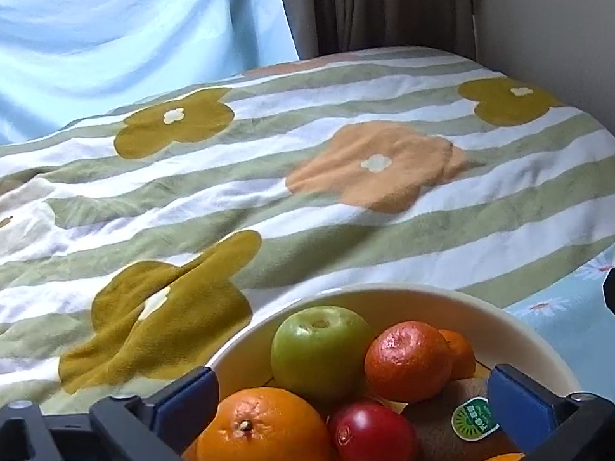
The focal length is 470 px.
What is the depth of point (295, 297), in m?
0.56
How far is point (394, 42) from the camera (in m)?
1.31
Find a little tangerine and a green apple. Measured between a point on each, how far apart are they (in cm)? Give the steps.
Little tangerine: pixel (408, 362), depth ≈ 20.3 cm
Green apple: pixel (323, 352), depth ≈ 21.6 cm
Offset in the image plane ≈ 3.8 cm
Depth offset = 21.6 - 20.3 = 1.3 cm
Straight-line distance = sqrt(offset in the image plane^2 + depth offset^2) = sqrt(3.8^2 + 1.3^2) = 4.0 cm
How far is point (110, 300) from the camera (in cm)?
58.3
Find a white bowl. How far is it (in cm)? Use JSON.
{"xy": [499, 337], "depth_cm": 24.3}
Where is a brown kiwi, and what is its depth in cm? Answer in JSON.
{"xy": [456, 425], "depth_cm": 19.2}
